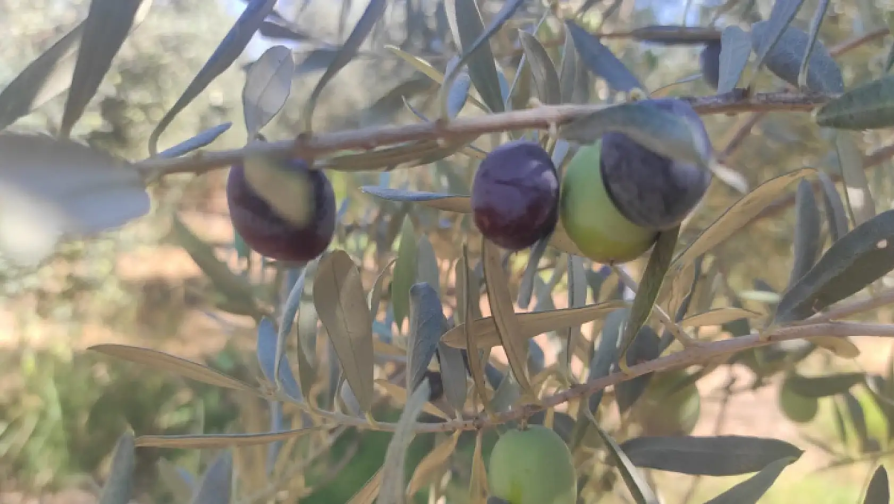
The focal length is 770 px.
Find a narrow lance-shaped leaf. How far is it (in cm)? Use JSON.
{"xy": [706, 454], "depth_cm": 19.7}
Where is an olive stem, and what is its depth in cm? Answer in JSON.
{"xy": [452, 133], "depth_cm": 13.4}
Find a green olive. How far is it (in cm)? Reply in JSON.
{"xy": [597, 213], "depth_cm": 13.6}
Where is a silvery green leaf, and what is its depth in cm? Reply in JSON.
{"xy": [267, 87], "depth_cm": 14.9}
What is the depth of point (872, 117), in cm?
13.3
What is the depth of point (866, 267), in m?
0.160
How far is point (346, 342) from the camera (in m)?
0.174
